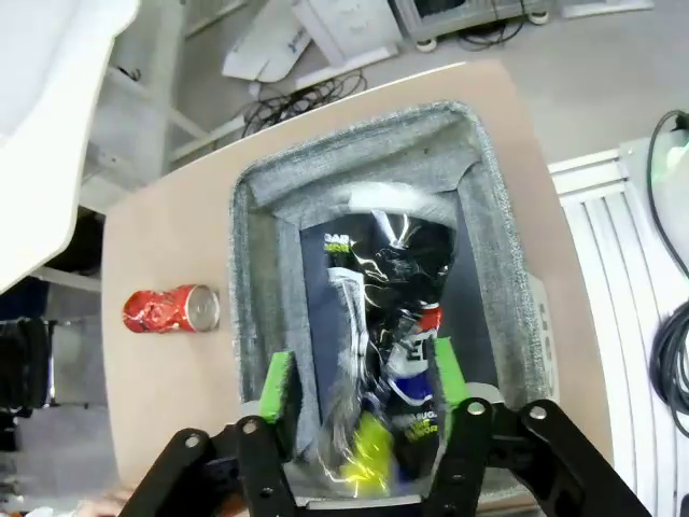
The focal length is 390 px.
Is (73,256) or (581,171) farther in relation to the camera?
(73,256)

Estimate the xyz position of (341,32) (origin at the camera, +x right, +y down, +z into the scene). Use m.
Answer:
(-0.010, -0.876, 1.302)

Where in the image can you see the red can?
[170, 310]

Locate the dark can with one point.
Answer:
[404,312]

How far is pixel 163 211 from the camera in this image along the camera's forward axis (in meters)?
0.492

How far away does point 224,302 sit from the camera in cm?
41.6

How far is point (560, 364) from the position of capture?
0.277 meters

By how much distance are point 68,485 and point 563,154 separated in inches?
122.39

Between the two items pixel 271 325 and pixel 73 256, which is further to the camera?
pixel 73 256

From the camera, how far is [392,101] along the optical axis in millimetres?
391

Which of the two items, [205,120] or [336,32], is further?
[205,120]

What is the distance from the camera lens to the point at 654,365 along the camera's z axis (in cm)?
34.1

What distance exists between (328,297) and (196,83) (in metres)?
2.025

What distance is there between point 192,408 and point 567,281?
1.342ft

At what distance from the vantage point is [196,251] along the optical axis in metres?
0.449

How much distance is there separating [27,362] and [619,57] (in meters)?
2.854

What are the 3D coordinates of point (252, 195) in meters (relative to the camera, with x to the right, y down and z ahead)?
(-0.086, -0.064, 0.353)

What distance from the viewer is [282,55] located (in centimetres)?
164.7

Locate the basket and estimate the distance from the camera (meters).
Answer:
[355, 134], 0.305 meters

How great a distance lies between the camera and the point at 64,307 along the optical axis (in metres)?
1.854
